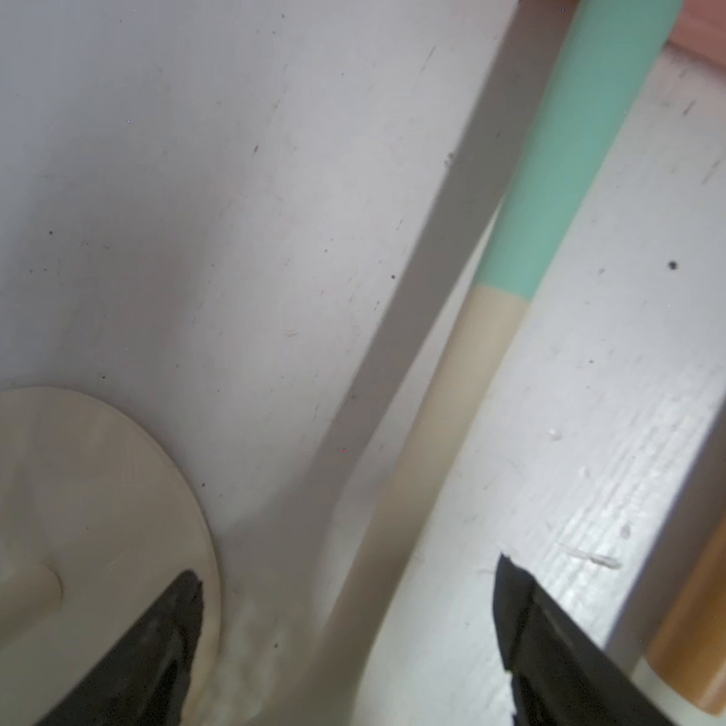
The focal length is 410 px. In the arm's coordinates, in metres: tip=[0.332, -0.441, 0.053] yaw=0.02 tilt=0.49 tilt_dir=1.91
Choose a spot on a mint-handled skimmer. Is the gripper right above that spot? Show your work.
Mint-handled skimmer: at (533, 207)
Spot straight below the gripper: (368, 519)
Gap right in the image ≈ 0.042 m
Gap up in the image ≈ 0.081 m
Image right, in the arm's axes = (cos(yaw), sin(yaw)) = (cos(0.02), sin(0.02)) = (1.000, 0.020)
Image up, in the arm's axes = (-sin(yaw), cos(yaw)) = (-0.020, 1.000)
Move = gap right · image right + gap up · image up = 0.042 · (1.000, 0.020) + 0.081 · (-0.020, 1.000) = (0.040, 0.082) m
Target = tip + move = (0.332, -0.441) + (0.040, 0.082) = (0.372, -0.359) m
Distance to move = √(0.040² + 0.082²) = 0.091 m
Lined up (within 0.02 m)? 0.091 ≥ 0.02, so no
